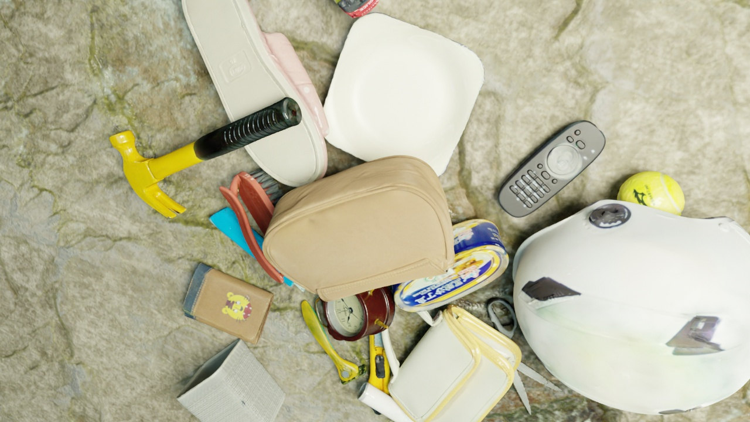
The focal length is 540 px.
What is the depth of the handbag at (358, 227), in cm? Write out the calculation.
Opposite edges: (262, 252), (448, 208)
Real size across the view ~ 21.1 cm
Size in pixels = sqrt((448 - 262)**2 + (252 - 208)**2) = 191 px
Distance from the camera = focal length * real size / size in pixels = 540 * 21.1 / 191 = 59.7 cm
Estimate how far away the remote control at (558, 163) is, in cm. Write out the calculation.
Opposite edges: (502, 208), (596, 126)
Real size across the view ~ 14.3 cm
Size in pixels = sqrt((596 - 502)**2 + (208 - 126)**2) = 125 px
Distance from the camera = focal length * real size / size in pixels = 540 * 14.3 / 125 = 61.8 cm
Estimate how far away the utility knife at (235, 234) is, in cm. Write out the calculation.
Opposite edges: (215, 212), (295, 284)
Real size across the view ~ 14.6 cm
Size in pixels = sqrt((295 - 215)**2 + (284 - 212)**2) = 108 px
Distance from the camera = focal length * real size / size in pixels = 540 * 14.6 / 108 = 73.0 cm
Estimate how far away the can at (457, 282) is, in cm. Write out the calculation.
Opposite edges: (393, 295), (501, 242)
Real size across the view ~ 14.6 cm
Size in pixels = sqrt((501 - 393)**2 + (295 - 242)**2) = 120 px
Distance from the camera = focal length * real size / size in pixels = 540 * 14.6 / 120 = 65.7 cm
